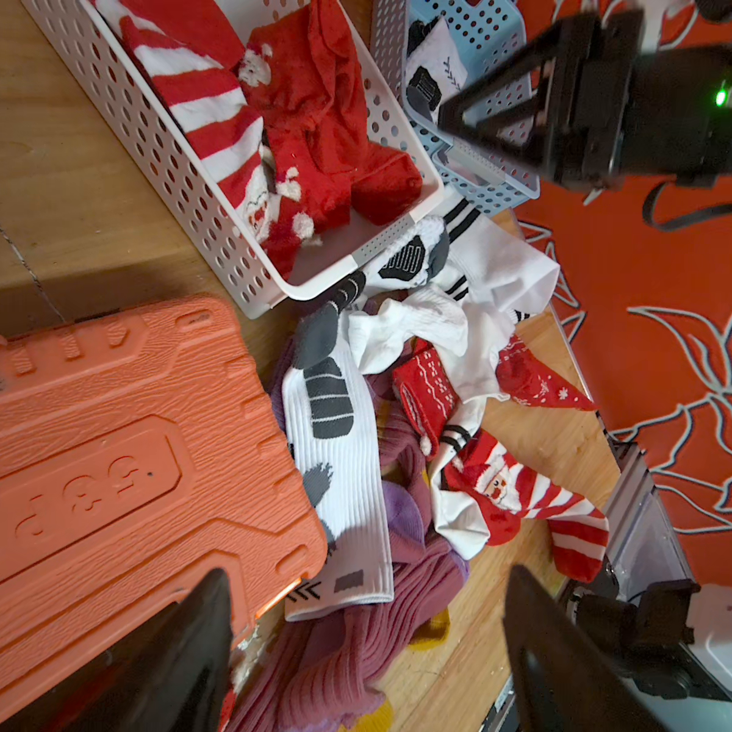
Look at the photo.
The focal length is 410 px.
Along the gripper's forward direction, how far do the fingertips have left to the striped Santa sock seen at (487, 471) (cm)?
Approximately 25.6 centimetres.
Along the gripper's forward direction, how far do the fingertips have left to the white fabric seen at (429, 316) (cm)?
Approximately 29.0 centimetres.
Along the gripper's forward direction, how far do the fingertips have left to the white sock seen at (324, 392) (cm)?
Approximately 20.3 centimetres.
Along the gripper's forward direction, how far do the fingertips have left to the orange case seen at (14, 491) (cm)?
Approximately 8.0 centimetres.
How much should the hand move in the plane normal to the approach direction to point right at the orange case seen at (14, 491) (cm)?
You'd move 16.2 centimetres left and 5.1 centimetres down.
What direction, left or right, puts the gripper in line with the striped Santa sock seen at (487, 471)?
Right, that's it.
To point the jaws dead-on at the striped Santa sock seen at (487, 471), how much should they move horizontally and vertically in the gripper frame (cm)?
Move 12.2 centimetres right and 19.6 centimetres down.
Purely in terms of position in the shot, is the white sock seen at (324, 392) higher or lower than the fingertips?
The white sock seen at (324, 392) is higher in the shot.
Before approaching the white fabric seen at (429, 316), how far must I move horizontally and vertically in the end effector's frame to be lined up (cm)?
It's 5.9 centimetres right and 5.4 centimetres down.
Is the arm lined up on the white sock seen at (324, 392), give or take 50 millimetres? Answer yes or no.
no
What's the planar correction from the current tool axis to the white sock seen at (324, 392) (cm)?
Move 3.1 centimetres left and 7.7 centimetres down.
